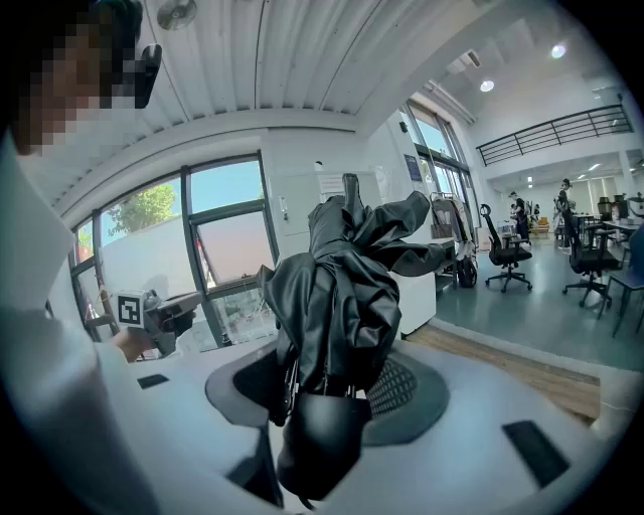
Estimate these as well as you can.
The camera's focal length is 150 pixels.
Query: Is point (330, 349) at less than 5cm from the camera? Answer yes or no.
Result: No
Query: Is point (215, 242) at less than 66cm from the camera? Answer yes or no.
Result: No
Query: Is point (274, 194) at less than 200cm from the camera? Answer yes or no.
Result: Yes
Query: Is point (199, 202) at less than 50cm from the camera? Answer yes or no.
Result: No
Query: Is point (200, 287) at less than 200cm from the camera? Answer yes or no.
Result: Yes
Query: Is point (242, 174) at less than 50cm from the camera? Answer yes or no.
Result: No
